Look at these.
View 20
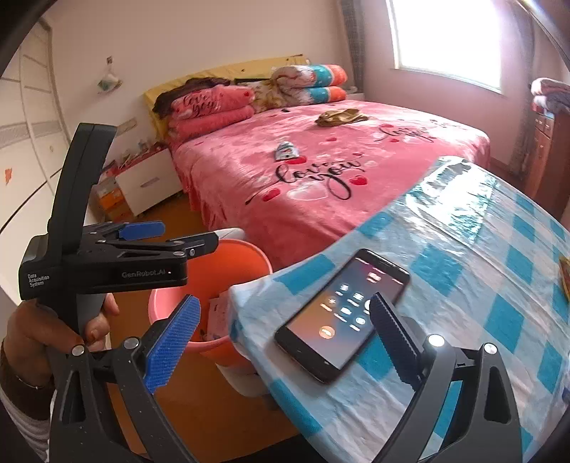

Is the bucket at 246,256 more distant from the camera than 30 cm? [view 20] yes
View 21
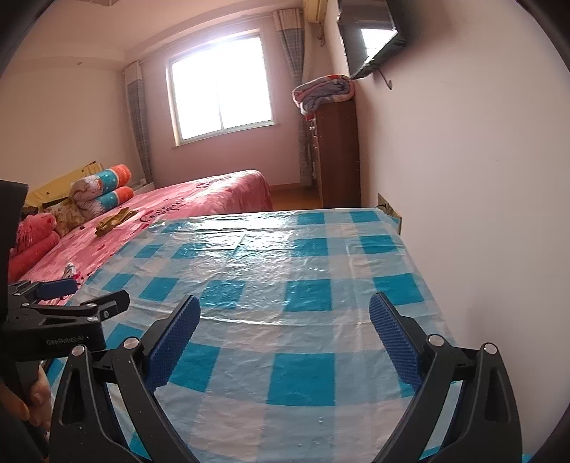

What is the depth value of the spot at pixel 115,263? 36.3 cm
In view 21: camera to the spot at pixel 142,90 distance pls 215.0 cm
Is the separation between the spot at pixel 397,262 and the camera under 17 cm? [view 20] no
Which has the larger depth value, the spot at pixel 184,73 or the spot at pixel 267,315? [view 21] the spot at pixel 184,73
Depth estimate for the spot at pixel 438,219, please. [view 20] 25.2 cm
